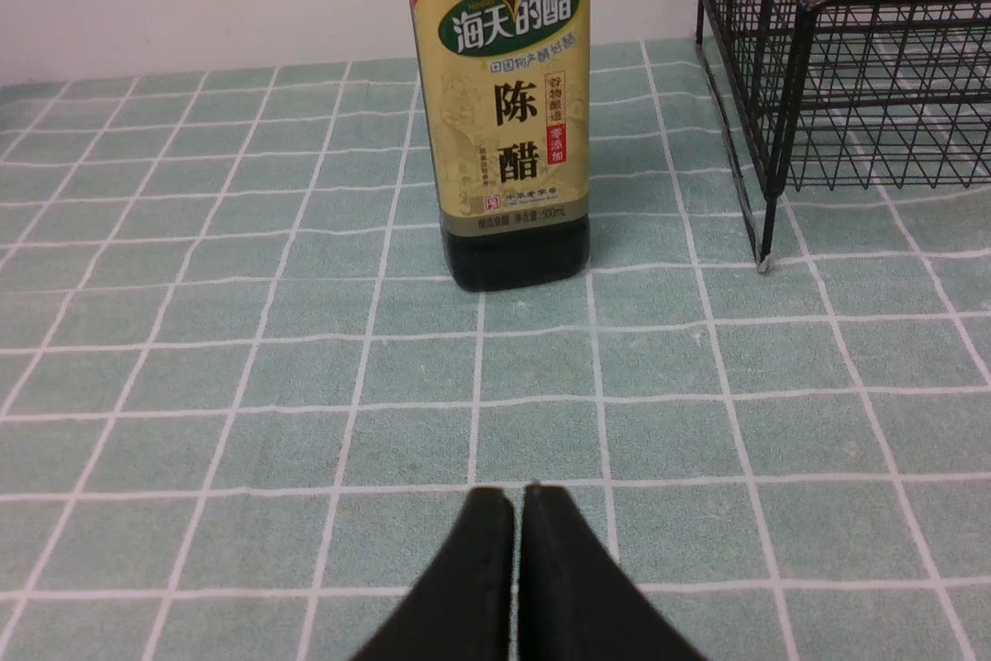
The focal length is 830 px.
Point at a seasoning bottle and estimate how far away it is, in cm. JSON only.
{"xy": [509, 156], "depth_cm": 32.4}
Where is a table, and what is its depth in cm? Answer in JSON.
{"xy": [183, 367], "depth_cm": 34.5}
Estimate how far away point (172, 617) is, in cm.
26.0
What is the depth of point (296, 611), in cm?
25.9
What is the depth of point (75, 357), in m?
0.353
